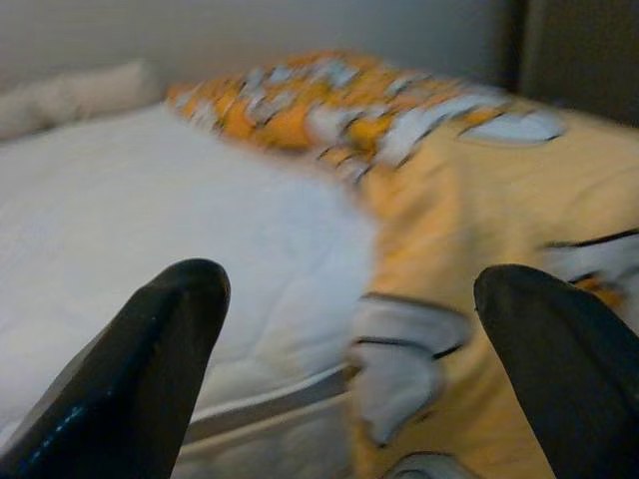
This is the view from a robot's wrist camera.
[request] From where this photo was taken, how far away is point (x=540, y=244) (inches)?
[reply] 15
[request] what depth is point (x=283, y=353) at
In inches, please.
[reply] 14
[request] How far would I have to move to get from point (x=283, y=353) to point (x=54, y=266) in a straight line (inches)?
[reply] 14
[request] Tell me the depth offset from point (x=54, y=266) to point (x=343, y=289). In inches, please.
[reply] -5
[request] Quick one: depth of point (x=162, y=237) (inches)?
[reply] 21
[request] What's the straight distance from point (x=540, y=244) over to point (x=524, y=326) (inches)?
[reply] 14
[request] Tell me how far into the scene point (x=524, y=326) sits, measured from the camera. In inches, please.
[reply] 3
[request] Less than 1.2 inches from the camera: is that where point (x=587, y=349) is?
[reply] no
